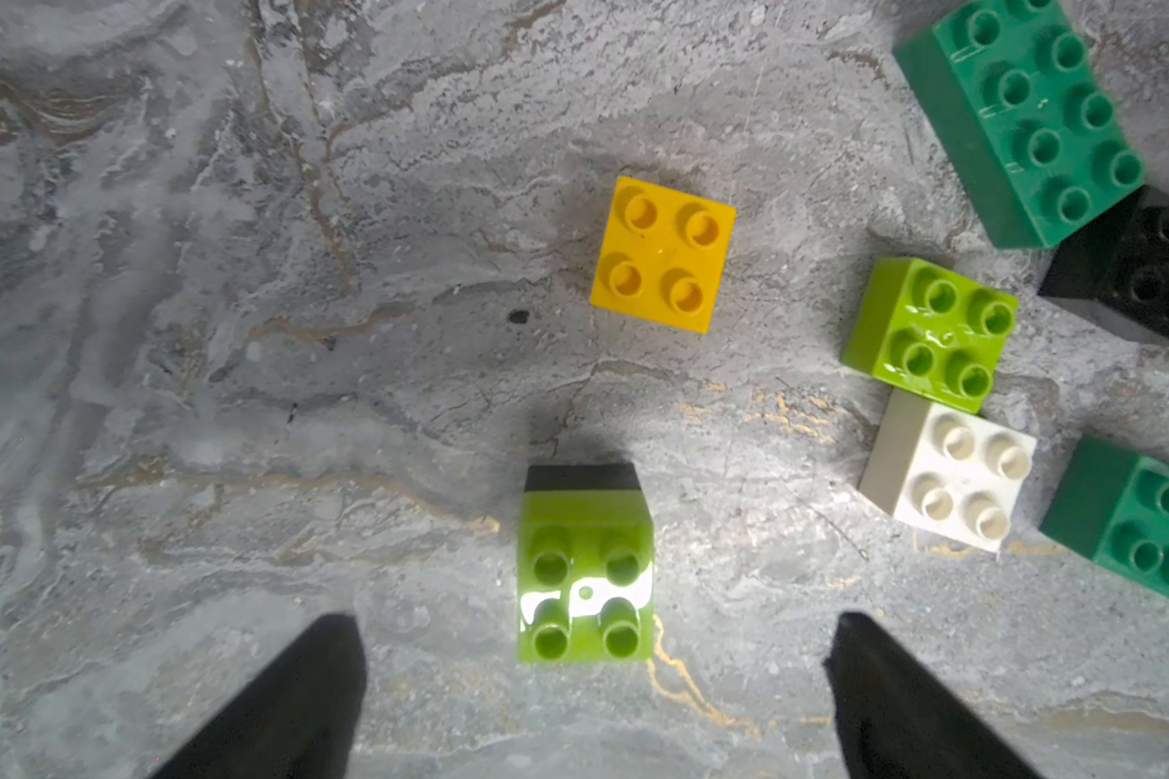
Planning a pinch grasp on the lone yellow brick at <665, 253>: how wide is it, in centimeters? I'd estimate 3.2 centimeters.
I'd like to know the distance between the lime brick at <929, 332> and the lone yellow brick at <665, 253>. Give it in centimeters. ~7.4 centimeters
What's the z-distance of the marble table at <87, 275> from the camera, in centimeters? That's 16.3 centimeters.
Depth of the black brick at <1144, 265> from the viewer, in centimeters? 15.5 centimeters from the camera.
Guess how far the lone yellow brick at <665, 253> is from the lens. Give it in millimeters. The lone yellow brick at <665, 253> sits about 151 millimeters away.
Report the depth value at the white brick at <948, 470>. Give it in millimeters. Somewhere near 161 millimeters.
